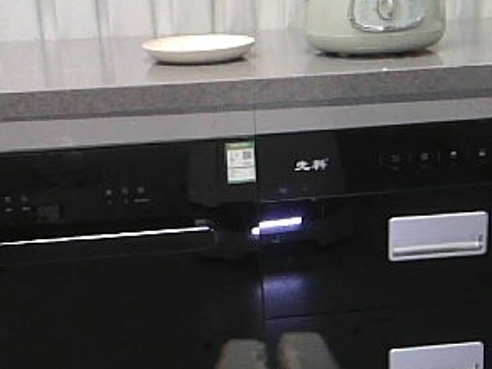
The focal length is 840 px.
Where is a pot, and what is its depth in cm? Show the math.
Position in the image: (361, 16)
Endpoints: (306, 16), (443, 7)
Size in pixels = √((443 - 306)² + (16 - 7)²) = 137 px
Real size ≈ 22.7 cm
Distance from the camera = focal length × real size / size in pixels = 840 × 22.7 / 137 = 139.2 cm
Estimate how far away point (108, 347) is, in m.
1.358
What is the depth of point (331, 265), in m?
1.366
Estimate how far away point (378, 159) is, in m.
1.320
